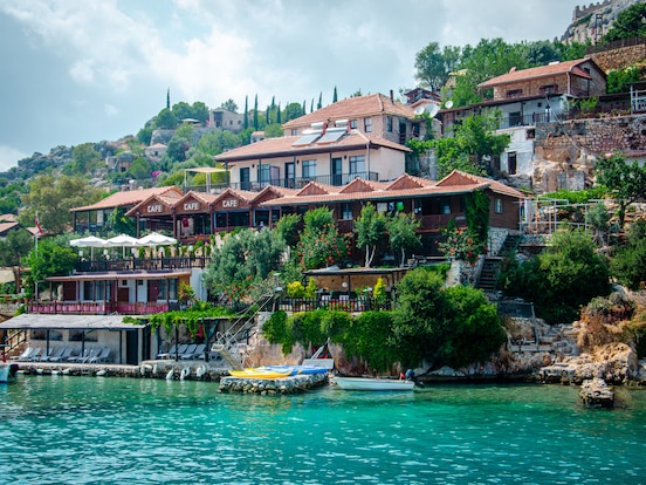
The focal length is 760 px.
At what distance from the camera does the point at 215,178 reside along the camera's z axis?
7008 centimetres

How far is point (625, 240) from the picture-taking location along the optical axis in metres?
41.7

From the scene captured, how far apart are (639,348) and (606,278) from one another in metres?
4.43

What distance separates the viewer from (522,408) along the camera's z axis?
28896 millimetres

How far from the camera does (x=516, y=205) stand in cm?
4654

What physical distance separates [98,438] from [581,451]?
1560cm

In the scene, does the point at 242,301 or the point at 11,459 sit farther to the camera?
the point at 242,301

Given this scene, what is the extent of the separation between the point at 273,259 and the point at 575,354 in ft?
56.7

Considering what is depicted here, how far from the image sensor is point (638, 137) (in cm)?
5127

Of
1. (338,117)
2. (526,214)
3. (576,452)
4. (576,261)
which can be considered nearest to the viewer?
(576,452)

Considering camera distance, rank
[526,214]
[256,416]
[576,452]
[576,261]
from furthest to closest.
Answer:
[526,214] → [576,261] → [256,416] → [576,452]

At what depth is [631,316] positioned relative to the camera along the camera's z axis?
3592cm

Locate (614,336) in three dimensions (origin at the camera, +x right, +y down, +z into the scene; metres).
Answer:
(13.55, 4.37, 35.21)

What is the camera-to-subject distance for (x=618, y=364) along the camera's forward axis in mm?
34117

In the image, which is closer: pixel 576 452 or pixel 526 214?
pixel 576 452

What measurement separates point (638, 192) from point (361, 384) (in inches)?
843

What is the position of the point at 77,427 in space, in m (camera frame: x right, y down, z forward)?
(-8.90, 6.70, 27.71)

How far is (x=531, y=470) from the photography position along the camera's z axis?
823 inches

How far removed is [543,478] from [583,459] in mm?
2399

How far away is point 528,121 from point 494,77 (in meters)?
12.1

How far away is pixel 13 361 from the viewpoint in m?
45.5

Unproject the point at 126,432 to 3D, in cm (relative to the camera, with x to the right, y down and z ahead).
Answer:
(-684, 664, 2662)

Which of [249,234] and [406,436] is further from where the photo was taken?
[249,234]
